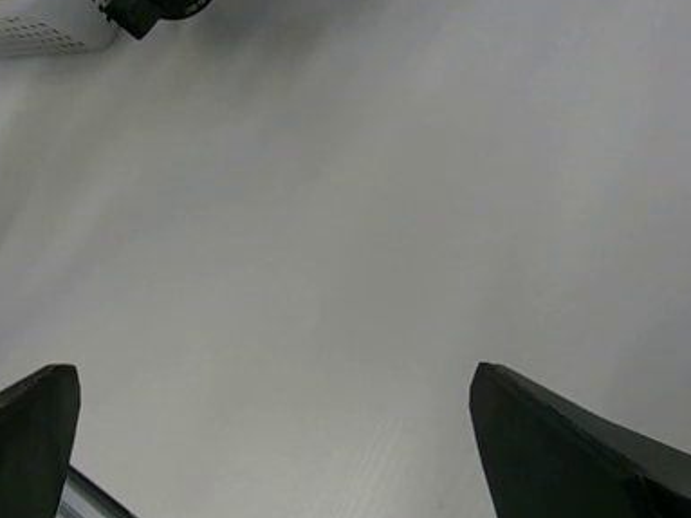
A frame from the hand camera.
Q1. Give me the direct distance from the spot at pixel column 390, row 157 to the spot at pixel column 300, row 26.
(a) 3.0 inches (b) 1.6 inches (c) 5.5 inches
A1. (c) 5.5 inches

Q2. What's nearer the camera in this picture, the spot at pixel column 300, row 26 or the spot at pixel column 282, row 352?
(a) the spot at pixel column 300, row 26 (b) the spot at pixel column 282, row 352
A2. (b) the spot at pixel column 282, row 352

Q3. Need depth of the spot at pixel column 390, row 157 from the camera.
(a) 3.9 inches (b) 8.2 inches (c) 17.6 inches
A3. (c) 17.6 inches

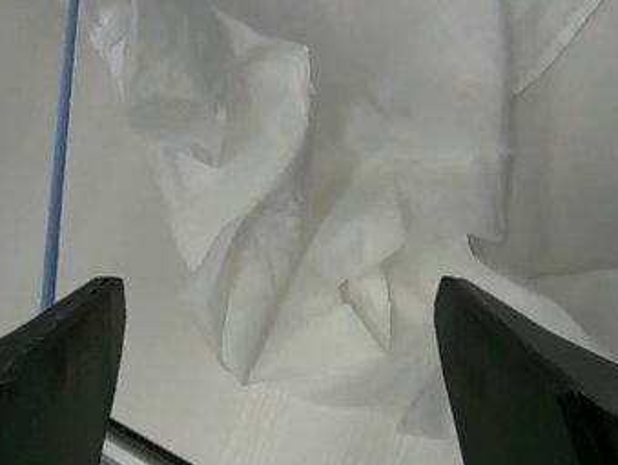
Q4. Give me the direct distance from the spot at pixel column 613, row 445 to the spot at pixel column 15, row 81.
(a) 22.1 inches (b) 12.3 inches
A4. (a) 22.1 inches

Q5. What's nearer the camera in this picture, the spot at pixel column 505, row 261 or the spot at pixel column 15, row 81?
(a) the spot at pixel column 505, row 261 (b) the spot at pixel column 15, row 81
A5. (a) the spot at pixel column 505, row 261

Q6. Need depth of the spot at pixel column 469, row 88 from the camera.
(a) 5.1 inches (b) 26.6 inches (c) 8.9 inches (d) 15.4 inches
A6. (d) 15.4 inches

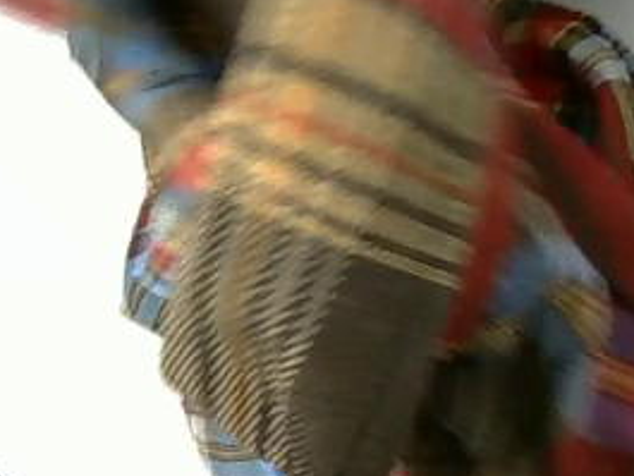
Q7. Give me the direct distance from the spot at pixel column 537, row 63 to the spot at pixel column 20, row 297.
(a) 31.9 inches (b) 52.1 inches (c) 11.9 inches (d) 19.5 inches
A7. (c) 11.9 inches

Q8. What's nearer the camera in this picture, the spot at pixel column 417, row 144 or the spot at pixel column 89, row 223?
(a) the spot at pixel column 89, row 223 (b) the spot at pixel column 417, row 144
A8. (b) the spot at pixel column 417, row 144

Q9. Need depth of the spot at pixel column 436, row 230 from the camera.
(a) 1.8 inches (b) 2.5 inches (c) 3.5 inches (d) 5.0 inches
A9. (d) 5.0 inches

